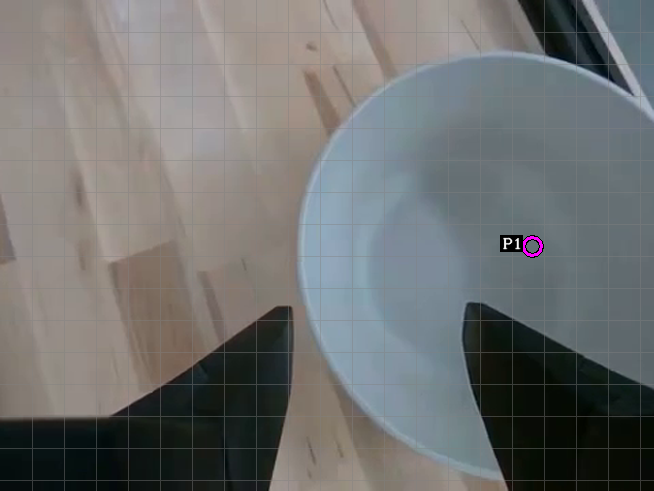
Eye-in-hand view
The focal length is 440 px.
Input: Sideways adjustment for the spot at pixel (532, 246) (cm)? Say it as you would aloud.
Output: right ten centimetres
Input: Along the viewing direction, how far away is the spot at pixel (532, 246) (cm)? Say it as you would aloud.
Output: twenty-four centimetres
